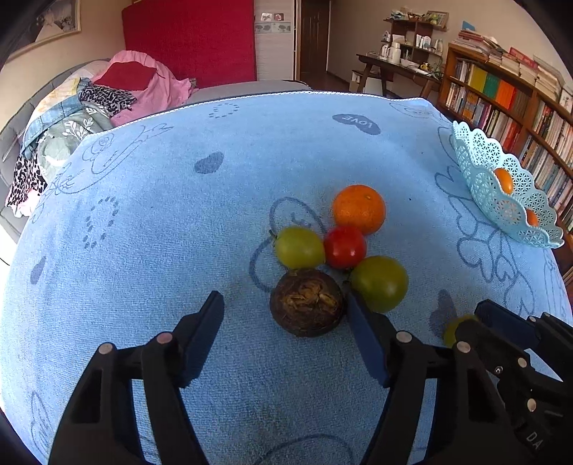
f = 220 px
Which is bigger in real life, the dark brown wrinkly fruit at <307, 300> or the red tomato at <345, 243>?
the dark brown wrinkly fruit

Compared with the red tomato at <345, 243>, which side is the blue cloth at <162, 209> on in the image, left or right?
left

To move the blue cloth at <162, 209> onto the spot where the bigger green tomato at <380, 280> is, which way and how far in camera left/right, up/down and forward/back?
right 15.7 cm, down 4.7 cm and back 6.2 cm

